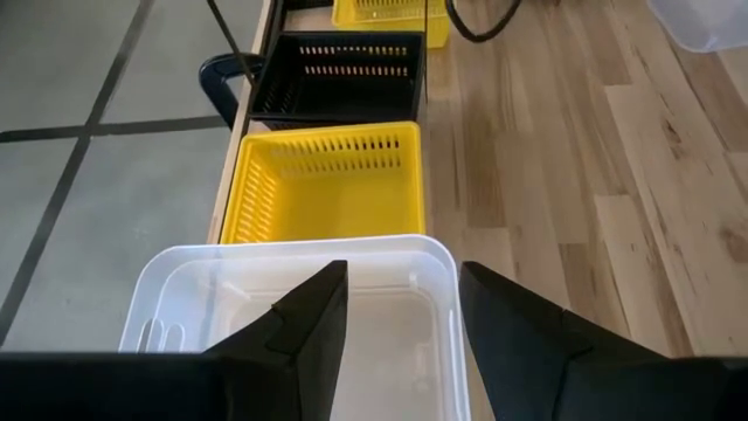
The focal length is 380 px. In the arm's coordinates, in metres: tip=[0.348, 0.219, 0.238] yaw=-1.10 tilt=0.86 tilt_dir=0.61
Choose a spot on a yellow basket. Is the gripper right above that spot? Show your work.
Yellow basket: pixel (325, 185)
Spot straight below the gripper: (435, 367)
Offset right in the image ≈ -0.096 m
Offset up in the image ≈ 0.173 m
Image right, in the arm's axes = (cos(yaw), sin(yaw)) = (cos(-1.10), sin(-1.10)) = (0.454, -0.891)
Image up, in the arm's axes = (-sin(yaw), cos(yaw)) = (0.891, 0.454)
Move = offset right * image right + offset up * image up = -0.096 * (0.454, -0.891) + 0.173 * (0.891, 0.454) = (0.111, 0.164) m
New position = tip + move = (0.348, 0.219) + (0.111, 0.164) = (0.459, 0.383) m
Distance to move = sqrt(0.111^2 + 0.164^2) = 0.198 m
Lined up (within 0.02 m)? 0.198 >= 0.02, so no
